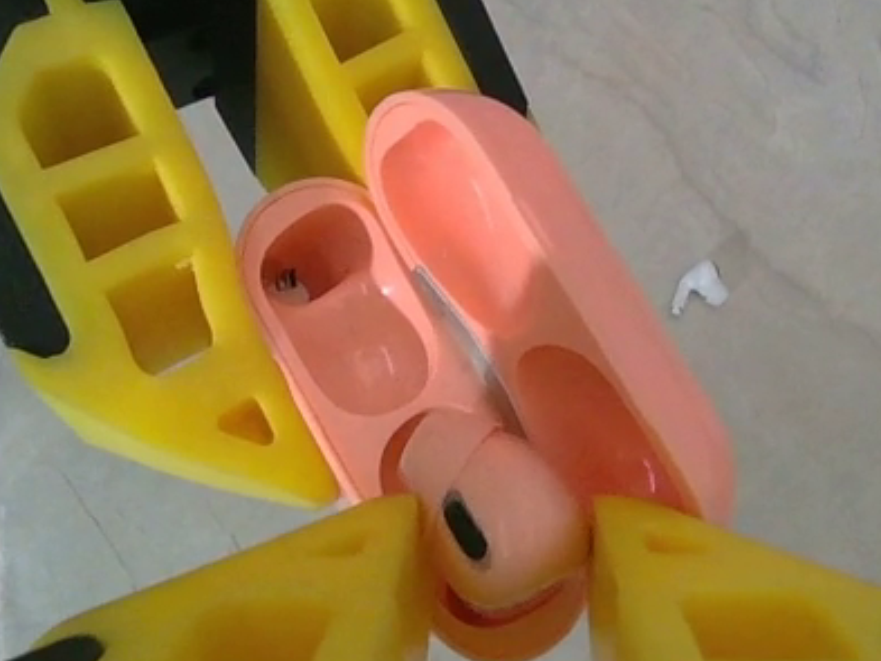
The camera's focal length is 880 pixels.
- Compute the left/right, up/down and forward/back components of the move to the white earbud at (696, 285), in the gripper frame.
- right 9.9 cm, down 15.3 cm and forward 30.9 cm
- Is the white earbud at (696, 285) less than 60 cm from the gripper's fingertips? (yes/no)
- yes
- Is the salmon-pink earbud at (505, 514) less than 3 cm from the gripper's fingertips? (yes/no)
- yes
